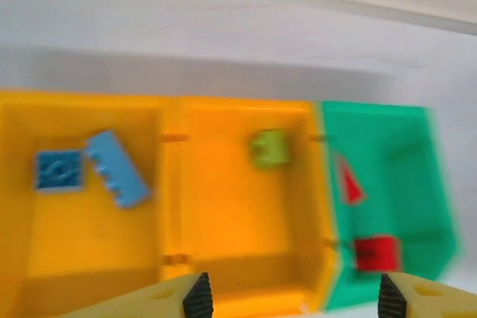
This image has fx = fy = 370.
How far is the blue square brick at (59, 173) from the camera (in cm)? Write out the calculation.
Physical size ~ 3.1 cm
Opposite edges: (59, 150), (59, 189)
Apparent size = 189 - 150 = 39 px
Distance = focal length * physical size / apparent size = 370 * 3.1 / 39 = 29.4 cm
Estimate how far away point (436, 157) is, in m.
0.348
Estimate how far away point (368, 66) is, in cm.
45.5
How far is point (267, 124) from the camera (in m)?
0.332
